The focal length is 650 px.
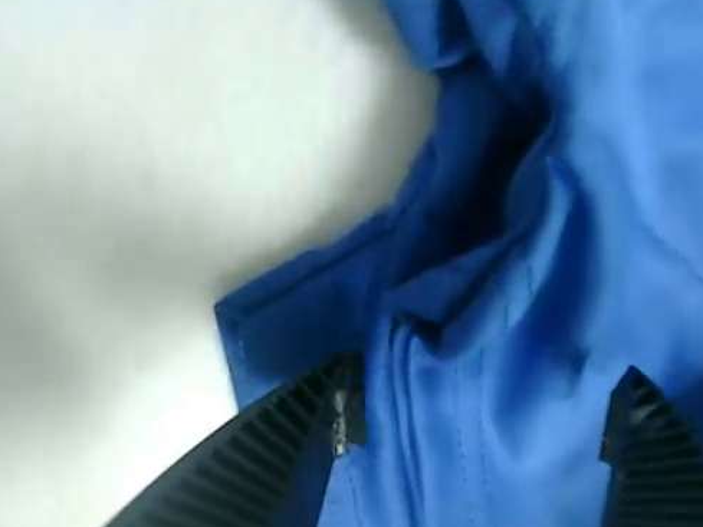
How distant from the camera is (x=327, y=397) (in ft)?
0.38

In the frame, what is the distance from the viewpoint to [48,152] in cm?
11.1

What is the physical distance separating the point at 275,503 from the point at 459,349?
0.153ft

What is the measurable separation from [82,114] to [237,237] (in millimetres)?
32

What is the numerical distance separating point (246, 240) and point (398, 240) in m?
0.03

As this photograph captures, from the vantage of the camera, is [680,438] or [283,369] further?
[283,369]

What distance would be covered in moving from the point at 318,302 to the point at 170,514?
0.155 feet

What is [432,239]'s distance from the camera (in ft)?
0.40

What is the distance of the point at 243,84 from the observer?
11.3cm

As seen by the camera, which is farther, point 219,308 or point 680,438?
point 219,308

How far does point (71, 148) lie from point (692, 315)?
0.410 ft

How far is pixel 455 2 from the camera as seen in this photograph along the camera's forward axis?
0.11m

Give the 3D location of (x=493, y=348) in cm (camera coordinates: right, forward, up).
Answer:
(2.8, 12.7, -1.7)

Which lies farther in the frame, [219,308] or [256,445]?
[219,308]

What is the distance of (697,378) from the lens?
138 mm

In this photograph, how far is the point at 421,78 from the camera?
0.383ft

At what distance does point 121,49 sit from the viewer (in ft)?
0.36

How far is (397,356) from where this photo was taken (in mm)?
123

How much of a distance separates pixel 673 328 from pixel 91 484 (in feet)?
0.40

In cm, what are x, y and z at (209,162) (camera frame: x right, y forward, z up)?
(-2.5, 11.6, 1.7)

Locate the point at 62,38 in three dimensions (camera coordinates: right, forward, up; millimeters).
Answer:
(-45, 107, 35)
